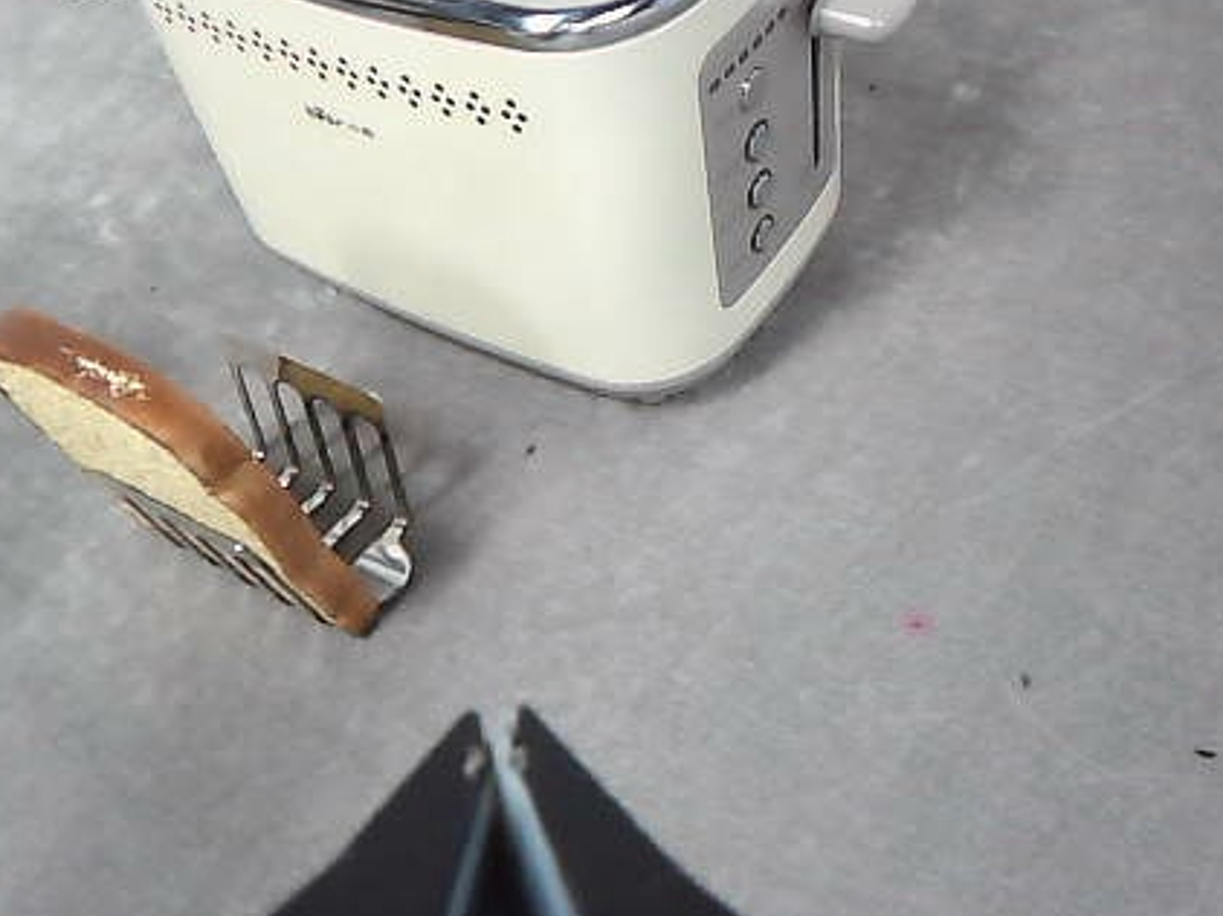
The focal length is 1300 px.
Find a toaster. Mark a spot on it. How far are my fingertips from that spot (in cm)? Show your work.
Where the fingertips would meet: at (508, 804), depth: about 12.3 cm
Toaster: at (505, 59), depth: about 37.3 cm
Ahead = object depth - fingertip depth = 37.3 - 12.3 = 25.0 cm
Right of the fingertips: about 0.1 cm
Down from the fingertips: about -15.3 cm
Straight-line distance = sqrt(ahead^2 + right^2 + down^2) = sqrt(25.0^2 + 0.1^2 + (-15.3)^2) = 29.3 cm
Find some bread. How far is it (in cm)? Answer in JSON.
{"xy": [105, 407], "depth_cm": 34.3}
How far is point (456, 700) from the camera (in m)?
0.449
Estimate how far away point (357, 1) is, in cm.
39.4
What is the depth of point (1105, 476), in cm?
44.3
